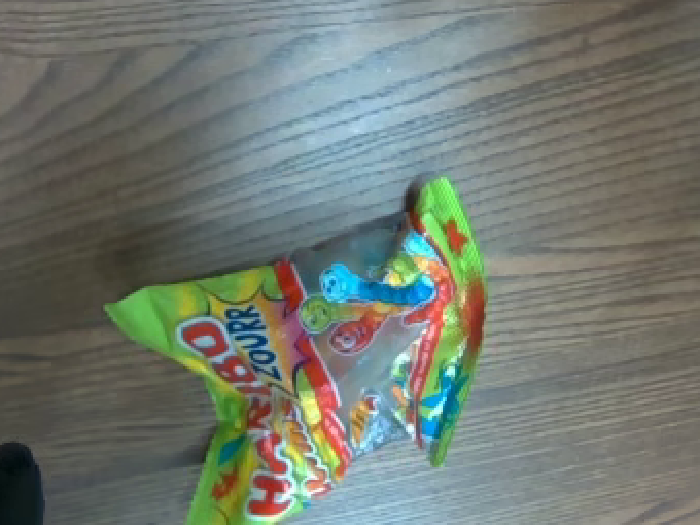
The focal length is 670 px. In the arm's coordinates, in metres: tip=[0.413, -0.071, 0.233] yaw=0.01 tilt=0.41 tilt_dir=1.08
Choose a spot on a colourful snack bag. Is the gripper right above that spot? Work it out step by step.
Colourful snack bag: pixel (328, 338)
Where the gripper would land: (288, 277)
Gap right in the image ≈ 0.016 m
Gap up in the image ≈ -0.025 m
Image right, in the arm's axes = (cos(yaw), sin(yaw)) = (cos(0.01), sin(0.01)) = (1.000, 0.010)
Image up, in the arm's axes = (-sin(yaw), cos(yaw)) = (-0.010, 1.000)
Move = gap right · image right + gap up · image up = 0.016 · (1.000, 0.010) + (-0.025) · (-0.010, 1.000) = (0.016, -0.025) m
New position = tip + move = (0.413, -0.071) + (0.016, -0.025) = (0.429, -0.096) m
Length of the move = √(0.016² + (-0.025)²) = 0.030 m
Lined up (within 0.02 m)? 0.030 ≥ 0.02, so no
